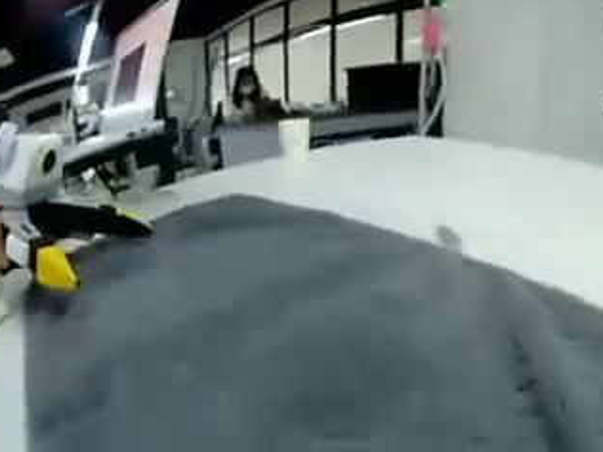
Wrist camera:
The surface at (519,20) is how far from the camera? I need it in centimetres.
Approximately 219.0 cm.

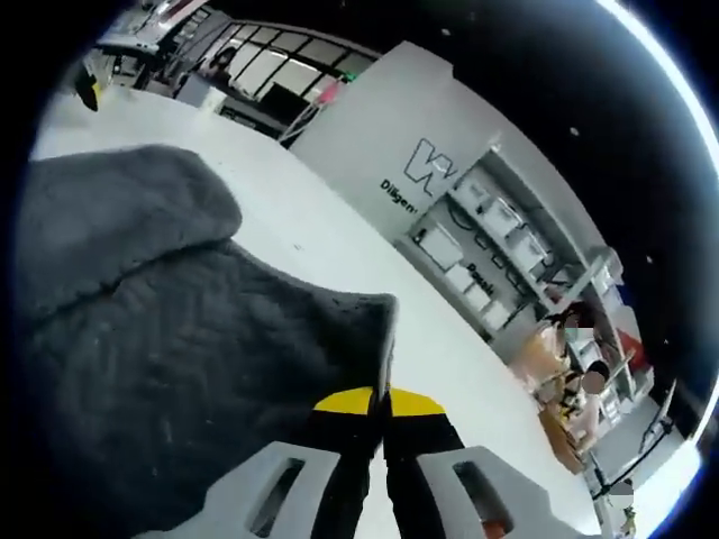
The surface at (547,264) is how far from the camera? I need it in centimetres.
Approximately 222.4 cm.

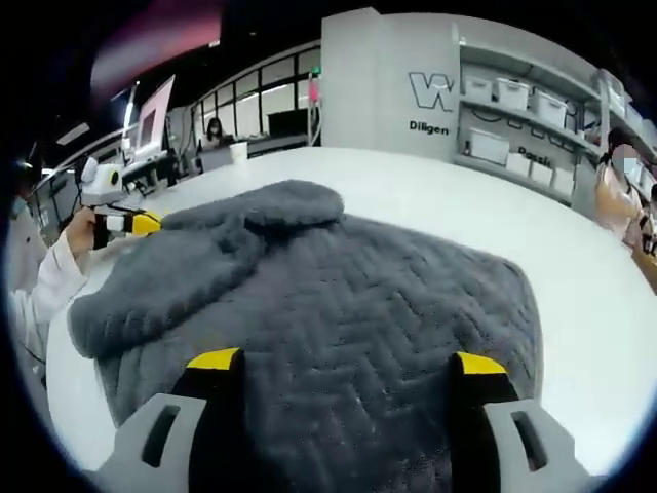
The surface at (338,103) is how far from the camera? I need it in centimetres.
Approximately 225.0 cm.

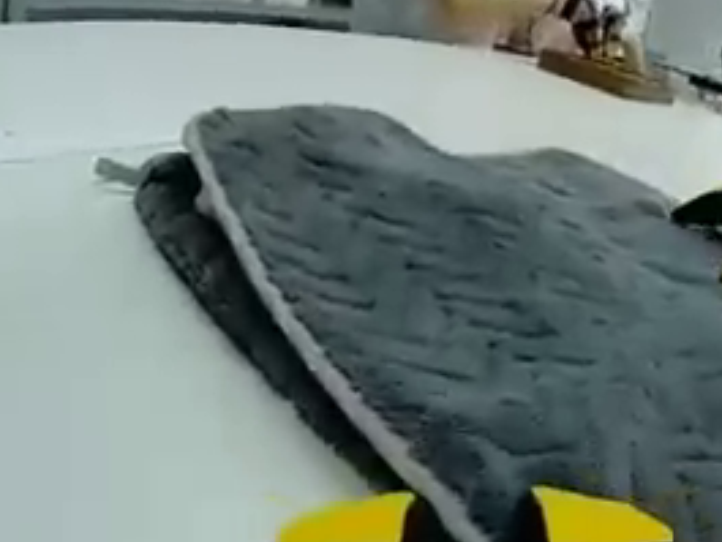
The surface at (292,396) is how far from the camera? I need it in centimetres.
Approximately 16.0 cm.

